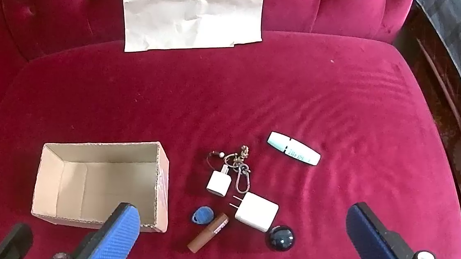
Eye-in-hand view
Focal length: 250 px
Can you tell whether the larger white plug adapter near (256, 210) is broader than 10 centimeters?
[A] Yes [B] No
B

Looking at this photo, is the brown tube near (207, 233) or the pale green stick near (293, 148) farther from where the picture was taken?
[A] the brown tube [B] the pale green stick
B

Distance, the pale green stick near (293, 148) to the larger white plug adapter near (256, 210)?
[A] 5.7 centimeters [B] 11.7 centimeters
B

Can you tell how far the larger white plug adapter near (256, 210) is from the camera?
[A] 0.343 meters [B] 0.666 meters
A

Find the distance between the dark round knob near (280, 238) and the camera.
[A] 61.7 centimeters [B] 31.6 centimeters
B

